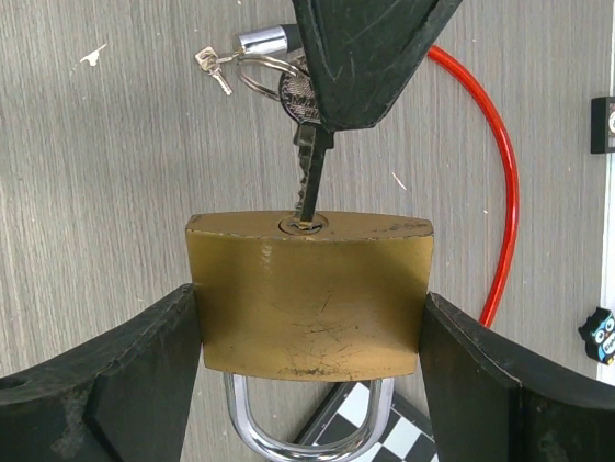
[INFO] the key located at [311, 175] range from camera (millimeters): 120
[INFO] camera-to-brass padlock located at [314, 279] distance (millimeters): 127
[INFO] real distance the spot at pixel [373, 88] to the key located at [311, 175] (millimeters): 30
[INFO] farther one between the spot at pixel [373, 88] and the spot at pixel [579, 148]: spot at pixel [579, 148]
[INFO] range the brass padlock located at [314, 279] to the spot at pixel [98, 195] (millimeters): 300
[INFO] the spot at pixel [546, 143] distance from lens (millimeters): 564
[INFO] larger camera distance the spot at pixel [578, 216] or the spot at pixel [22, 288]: spot at pixel [578, 216]
